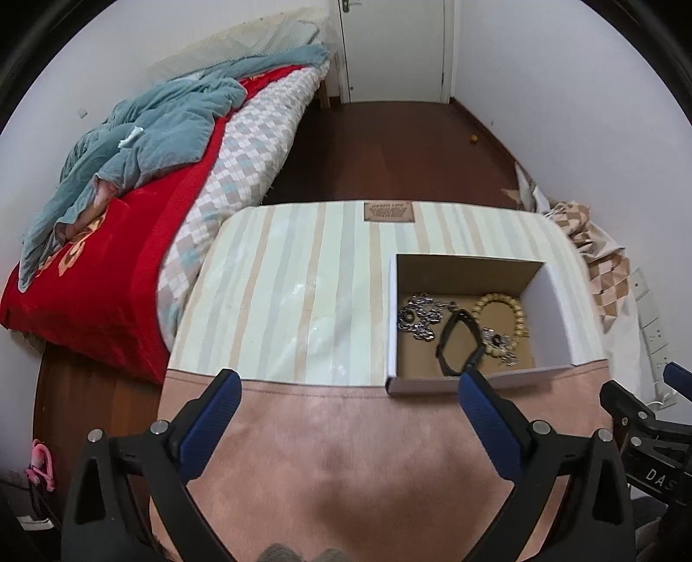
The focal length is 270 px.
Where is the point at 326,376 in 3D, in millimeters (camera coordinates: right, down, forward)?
(-22, 85, 265)

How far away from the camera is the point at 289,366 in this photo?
0.273 m

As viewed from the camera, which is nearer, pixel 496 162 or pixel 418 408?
pixel 418 408

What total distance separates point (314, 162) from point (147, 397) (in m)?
1.345

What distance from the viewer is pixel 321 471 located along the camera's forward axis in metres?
0.213

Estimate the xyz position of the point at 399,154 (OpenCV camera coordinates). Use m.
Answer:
(0.283, -0.762, 1.283)

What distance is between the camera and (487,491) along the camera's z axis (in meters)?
0.181

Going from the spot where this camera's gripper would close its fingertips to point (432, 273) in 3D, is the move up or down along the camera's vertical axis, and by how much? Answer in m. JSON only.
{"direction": "up", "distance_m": 0.056}

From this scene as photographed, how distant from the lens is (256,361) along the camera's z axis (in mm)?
278

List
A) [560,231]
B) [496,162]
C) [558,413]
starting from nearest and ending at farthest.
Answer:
[558,413], [560,231], [496,162]

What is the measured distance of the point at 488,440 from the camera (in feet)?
0.255

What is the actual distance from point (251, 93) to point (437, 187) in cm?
91.8

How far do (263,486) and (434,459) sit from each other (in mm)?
172

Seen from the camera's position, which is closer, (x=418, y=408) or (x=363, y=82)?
(x=418, y=408)

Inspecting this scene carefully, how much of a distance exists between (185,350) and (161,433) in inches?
10.78

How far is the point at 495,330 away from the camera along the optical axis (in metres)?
0.271

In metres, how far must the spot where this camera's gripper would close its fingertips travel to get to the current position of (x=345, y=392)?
0.140

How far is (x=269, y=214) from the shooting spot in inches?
15.67

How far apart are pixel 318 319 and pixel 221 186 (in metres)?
0.346

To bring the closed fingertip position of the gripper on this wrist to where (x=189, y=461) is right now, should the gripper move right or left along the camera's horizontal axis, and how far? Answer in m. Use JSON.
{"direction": "left", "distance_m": 0.050}

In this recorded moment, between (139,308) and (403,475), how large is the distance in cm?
39.5

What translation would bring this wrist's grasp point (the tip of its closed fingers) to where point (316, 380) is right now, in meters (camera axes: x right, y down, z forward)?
(-0.032, 0.054, 0.133)

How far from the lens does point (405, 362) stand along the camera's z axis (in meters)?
0.264

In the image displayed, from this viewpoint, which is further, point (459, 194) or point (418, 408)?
point (459, 194)

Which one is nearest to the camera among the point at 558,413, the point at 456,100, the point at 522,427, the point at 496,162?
the point at 522,427

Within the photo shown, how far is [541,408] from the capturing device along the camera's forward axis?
0.709 ft

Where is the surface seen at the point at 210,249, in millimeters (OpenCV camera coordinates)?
(-216, -70, 374)
